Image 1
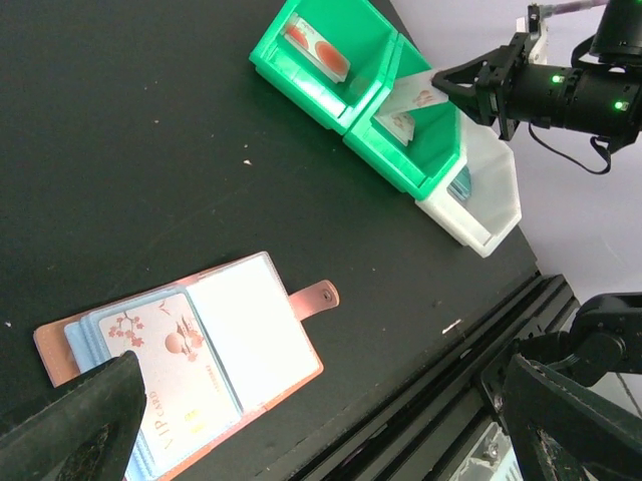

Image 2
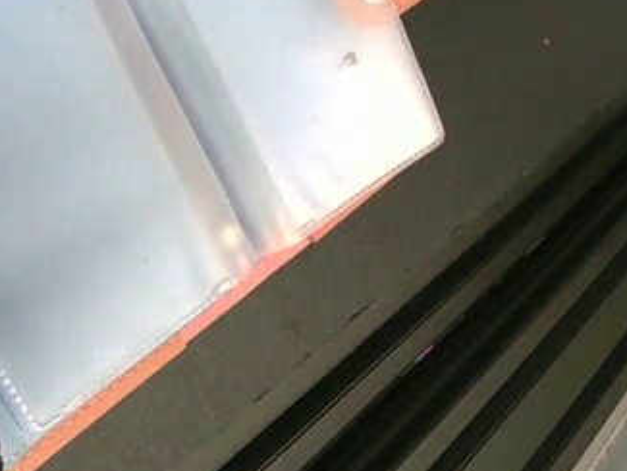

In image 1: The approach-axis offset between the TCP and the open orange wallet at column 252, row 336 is 13.9 centimeters.
